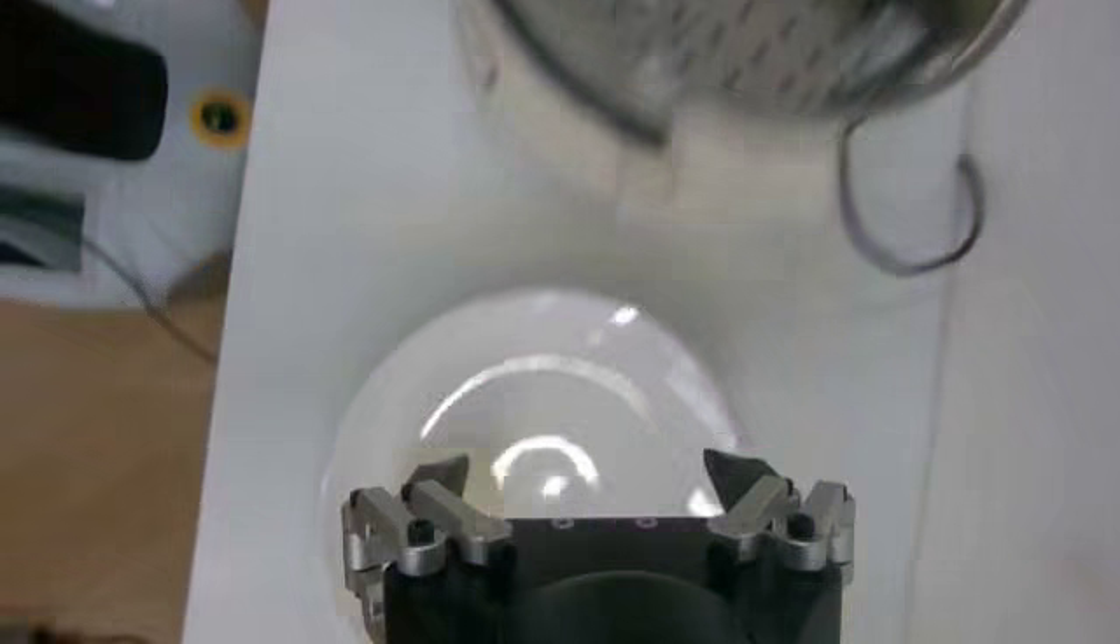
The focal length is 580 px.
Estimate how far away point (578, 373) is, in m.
0.438
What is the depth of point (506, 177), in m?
0.435
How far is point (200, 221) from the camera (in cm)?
85.4
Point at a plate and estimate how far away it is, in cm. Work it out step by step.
Pixel: (527, 378)
Edges: (325, 484), (709, 376)
Apparent span = √((709 - 325)² + (484 - 376)²) = 399 px
Actual span ≈ 29.0 cm
Depth = focal length · actual span / apparent span = 580 · 29.0 / 399 = 42.2 cm
